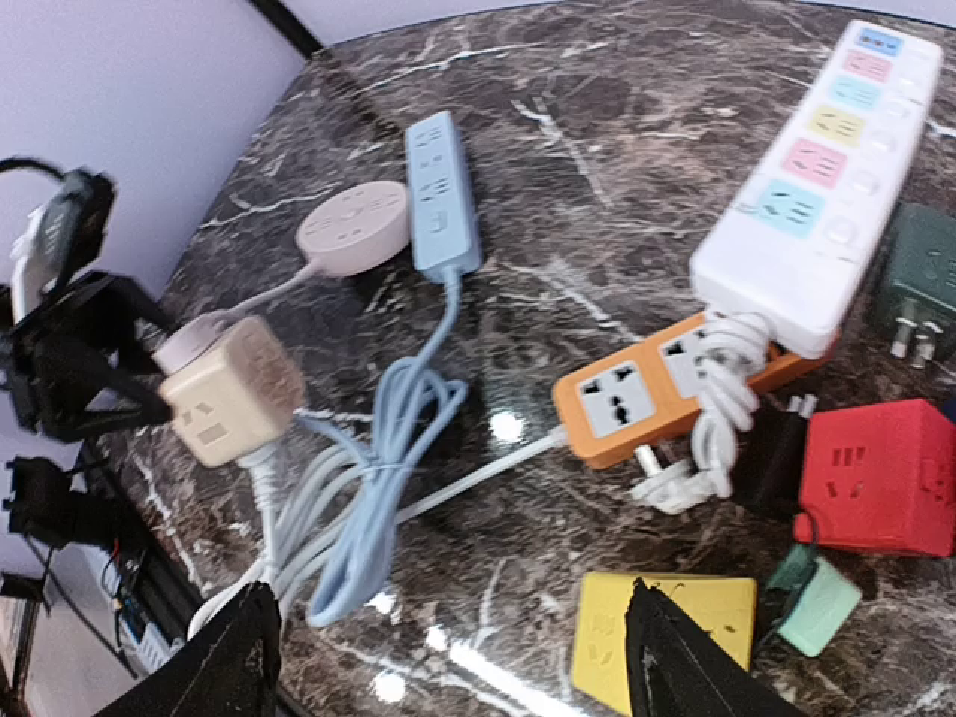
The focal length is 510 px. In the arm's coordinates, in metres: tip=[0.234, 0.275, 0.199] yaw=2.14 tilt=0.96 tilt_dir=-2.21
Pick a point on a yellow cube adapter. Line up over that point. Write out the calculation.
Yellow cube adapter: pixel (719, 604)
Going straight down, the gripper lands at: (628, 587)
Error right in the picture ≈ 0.048 m
Error up in the picture ≈ -0.010 m
Picture right, in the arm's axes = (cos(yaw), sin(yaw)) = (cos(2.14), sin(2.14)) = (-0.539, 0.842)
Picture up, in the arm's axes = (-sin(yaw), cos(yaw)) = (-0.842, -0.539)
Move = error right × picture right + error up × picture up = 0.048 × (-0.539, 0.842) + (-0.010) × (-0.842, -0.539) = (-0.017, 0.046) m
Goal = tip + move = (0.234, 0.275) + (-0.017, 0.046) = (0.217, 0.321) m
Distance to move = √((-0.017)² + 0.046²) = 0.049 m
Lined up before the move (within 0.02 m)? 0.049 ≥ 0.02, so no
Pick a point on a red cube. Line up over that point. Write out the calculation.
Red cube: pixel (877, 489)
Going straight down, the gripper lands at: (628, 587)
Error right in the picture ≈ 0.120 m
Error up in the picture ≈ 0.024 m
Picture right, in the arm's axes = (cos(yaw), sin(yaw)) = (cos(2.14), sin(2.14)) = (-0.539, 0.842)
Picture up, in the arm's axes = (-sin(yaw), cos(yaw)) = (-0.842, -0.539)
Move = error right × picture right + error up × picture up = 0.120 × (-0.539, 0.842) + 0.024 × (-0.842, -0.539) = (-0.085, 0.088) m
Goal = tip + move = (0.234, 0.275) + (-0.085, 0.088) = (0.149, 0.363) m
Distance to move = √((-0.085)² + 0.088²) = 0.122 m
Lined up before the move (within 0.02 m)? 0.122 ≥ 0.02, so no
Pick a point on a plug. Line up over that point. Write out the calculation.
Plug: pixel (233, 399)
Going straight down, the gripper lands at: (628, 587)
Error right in the picture ≈ -0.158 m
Error up in the picture ≈ 0.091 m
Picture right, in the arm's axes = (cos(yaw), sin(yaw)) = (cos(2.14), sin(2.14)) = (-0.539, 0.842)
Picture up, in the arm's axes = (-sin(yaw), cos(yaw)) = (-0.842, -0.539)
Move = error right × picture right + error up × picture up = -0.158 × (-0.539, 0.842) + 0.091 × (-0.842, -0.539) = (0.009, -0.182) m
Goal = tip + move = (0.234, 0.275) + (0.009, -0.182) = (0.243, 0.093) m
Distance to move = √(0.009² + (-0.182)²) = 0.182 m
Lined up before the move (within 0.02 m)? 0.182 ≥ 0.02, so no
